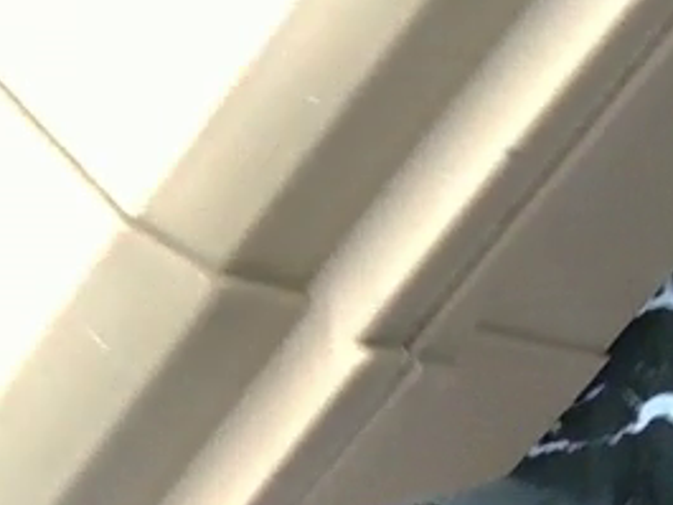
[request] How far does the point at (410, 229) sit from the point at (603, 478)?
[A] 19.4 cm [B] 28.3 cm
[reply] A
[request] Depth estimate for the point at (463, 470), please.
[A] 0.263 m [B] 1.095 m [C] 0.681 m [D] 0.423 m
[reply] A
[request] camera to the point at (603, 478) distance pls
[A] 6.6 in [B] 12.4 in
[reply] B
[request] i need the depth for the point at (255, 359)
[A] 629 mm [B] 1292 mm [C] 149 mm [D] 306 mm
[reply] C
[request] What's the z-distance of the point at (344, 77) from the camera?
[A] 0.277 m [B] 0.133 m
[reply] B
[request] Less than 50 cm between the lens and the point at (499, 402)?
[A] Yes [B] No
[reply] A
